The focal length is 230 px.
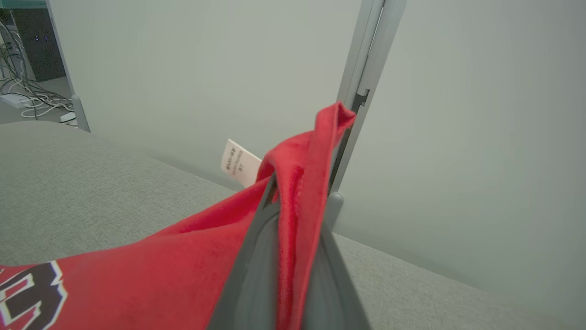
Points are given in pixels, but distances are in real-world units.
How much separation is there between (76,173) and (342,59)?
471 mm

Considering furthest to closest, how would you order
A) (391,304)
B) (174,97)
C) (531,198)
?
(174,97) > (531,198) > (391,304)

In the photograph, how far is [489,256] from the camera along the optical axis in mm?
474

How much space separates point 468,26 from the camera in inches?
12.96

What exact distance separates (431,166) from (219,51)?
522 millimetres

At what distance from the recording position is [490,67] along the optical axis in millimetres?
341

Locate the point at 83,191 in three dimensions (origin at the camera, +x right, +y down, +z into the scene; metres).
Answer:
(-0.269, 0.038, 0.280)

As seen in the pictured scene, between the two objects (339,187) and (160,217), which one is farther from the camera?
(339,187)

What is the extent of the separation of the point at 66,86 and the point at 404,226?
2083 millimetres

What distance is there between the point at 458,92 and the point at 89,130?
4.011ft

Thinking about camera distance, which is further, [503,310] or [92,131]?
[92,131]

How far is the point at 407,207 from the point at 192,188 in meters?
0.45

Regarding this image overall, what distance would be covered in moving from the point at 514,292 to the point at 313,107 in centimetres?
63.3

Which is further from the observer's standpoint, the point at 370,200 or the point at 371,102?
the point at 370,200

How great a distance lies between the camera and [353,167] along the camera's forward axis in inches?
20.19

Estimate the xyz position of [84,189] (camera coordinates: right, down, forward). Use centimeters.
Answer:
(-26.9, 3.6, 28.1)

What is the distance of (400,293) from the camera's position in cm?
24.0

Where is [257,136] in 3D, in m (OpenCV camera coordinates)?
(-0.085, -0.067, 0.572)

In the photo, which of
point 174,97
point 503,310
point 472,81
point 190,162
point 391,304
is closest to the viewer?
point 391,304

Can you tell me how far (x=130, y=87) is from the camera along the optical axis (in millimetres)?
679

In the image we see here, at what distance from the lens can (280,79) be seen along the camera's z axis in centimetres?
48.5

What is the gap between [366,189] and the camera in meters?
0.52

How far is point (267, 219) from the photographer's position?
7.5 centimetres
